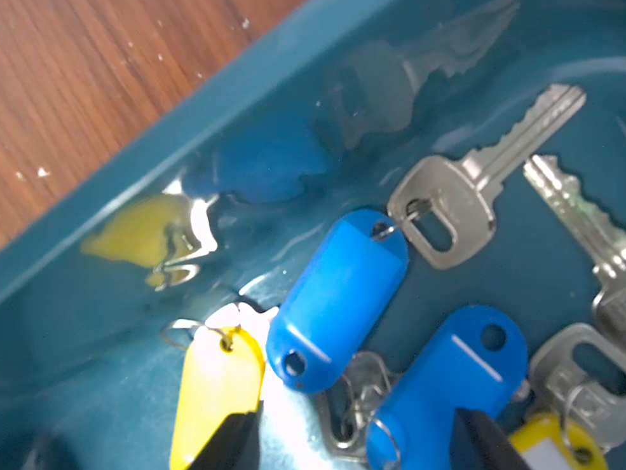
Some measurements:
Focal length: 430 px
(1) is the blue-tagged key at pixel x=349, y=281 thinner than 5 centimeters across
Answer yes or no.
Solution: Yes.
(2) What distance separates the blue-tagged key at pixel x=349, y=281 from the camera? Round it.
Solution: 4 inches.
